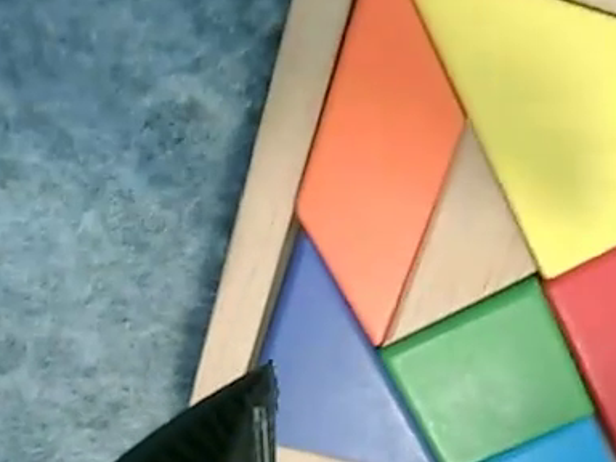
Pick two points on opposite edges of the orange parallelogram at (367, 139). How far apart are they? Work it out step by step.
Real size ≈ 2.6 cm
Opposite edges: (318, 125), (450, 164)
Apparent size = √((450 − 318)² + (164 − 125)²) = 138 px
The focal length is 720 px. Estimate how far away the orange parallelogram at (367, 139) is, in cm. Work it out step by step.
Depth = focal length × real size / apparent size = 720 × 2.6 / 138 = 13.6 cm
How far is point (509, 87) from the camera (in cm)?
13.3
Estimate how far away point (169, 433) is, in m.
0.110
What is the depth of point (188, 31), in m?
0.136
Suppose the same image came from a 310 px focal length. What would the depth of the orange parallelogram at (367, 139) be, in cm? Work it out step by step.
Depth = focal length × real size / apparent size = 310 × 2.6 / 138 = 5.8 cm
